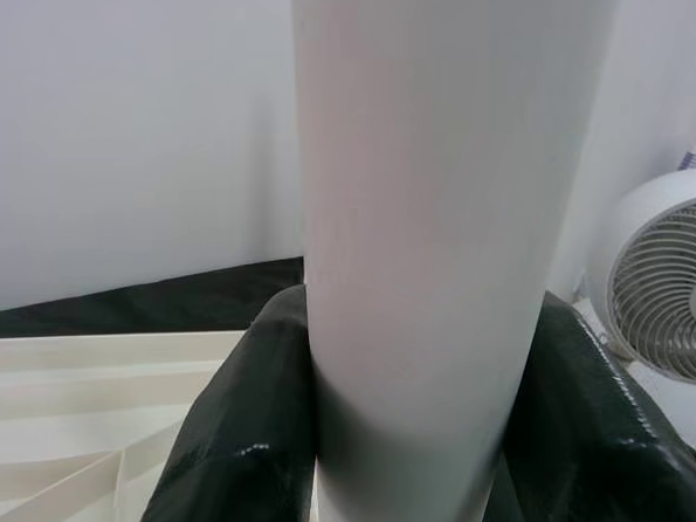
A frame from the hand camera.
### Find the distance between the point at x=436, y=402 and the camera.
Options: 22.0 centimetres | 6.0 centimetres | 11.5 centimetres | 3.1 centimetres
6.0 centimetres

### distance camera the point at x=542, y=272
Options: 3.7 centimetres | 5.8 centimetres
5.8 centimetres

### What's the z-distance of the point at x=290, y=340 from the camera?
Options: 6.8 centimetres | 3.4 centimetres
6.8 centimetres

